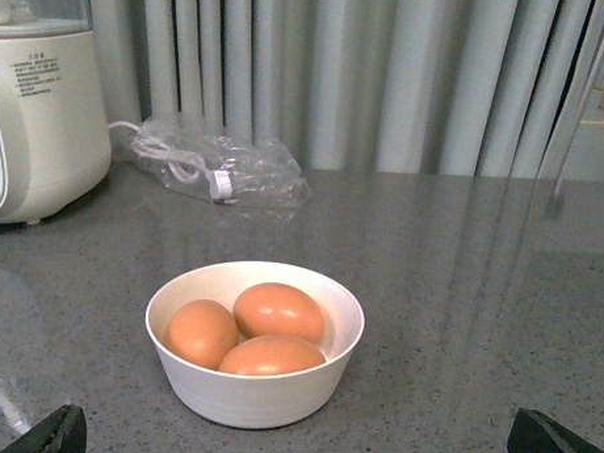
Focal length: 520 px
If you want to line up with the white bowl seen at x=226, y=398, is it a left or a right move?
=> left
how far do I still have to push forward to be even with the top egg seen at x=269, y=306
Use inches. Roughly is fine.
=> 7
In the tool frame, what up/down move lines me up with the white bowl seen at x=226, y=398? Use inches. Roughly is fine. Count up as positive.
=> -4
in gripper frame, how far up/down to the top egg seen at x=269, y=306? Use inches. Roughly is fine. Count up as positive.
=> -3
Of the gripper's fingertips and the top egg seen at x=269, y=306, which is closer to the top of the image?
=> the top egg seen at x=269, y=306
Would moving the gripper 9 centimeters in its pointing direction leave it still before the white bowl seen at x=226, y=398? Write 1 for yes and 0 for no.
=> 1
